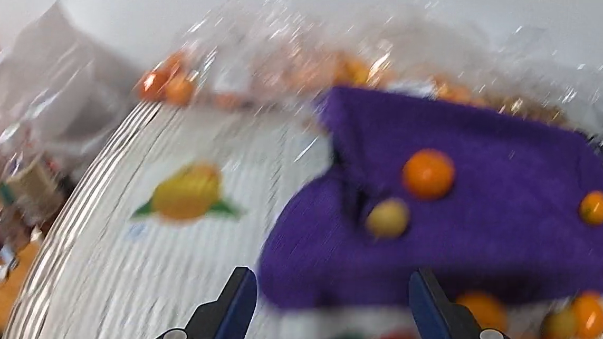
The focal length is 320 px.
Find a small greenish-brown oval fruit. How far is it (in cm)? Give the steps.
Position in the image: (386, 221)
Edges: (366, 218), (409, 218)
Span in pixels = 409 - 366 = 43 px
Actual span ≈ 2.8 cm
Distance from the camera = focal length · actual span / span in pixels = 320 · 2.8 / 43 = 20.8 cm
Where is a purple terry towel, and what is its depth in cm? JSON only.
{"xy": [509, 233], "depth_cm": 23.4}
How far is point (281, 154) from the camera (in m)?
0.28
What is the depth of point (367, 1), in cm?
36.5
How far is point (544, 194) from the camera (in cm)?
27.9
